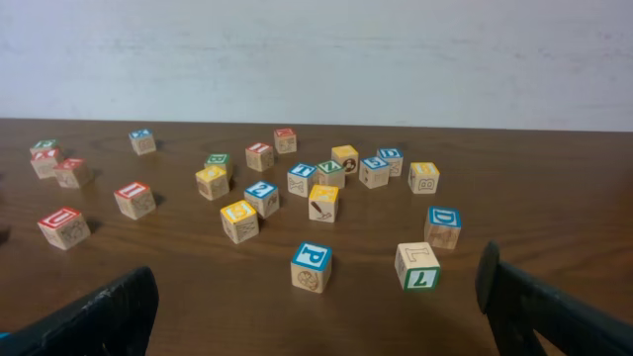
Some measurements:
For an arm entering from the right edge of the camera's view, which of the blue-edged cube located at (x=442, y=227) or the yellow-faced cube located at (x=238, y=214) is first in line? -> the blue-edged cube
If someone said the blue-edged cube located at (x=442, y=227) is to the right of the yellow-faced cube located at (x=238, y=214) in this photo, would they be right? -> yes
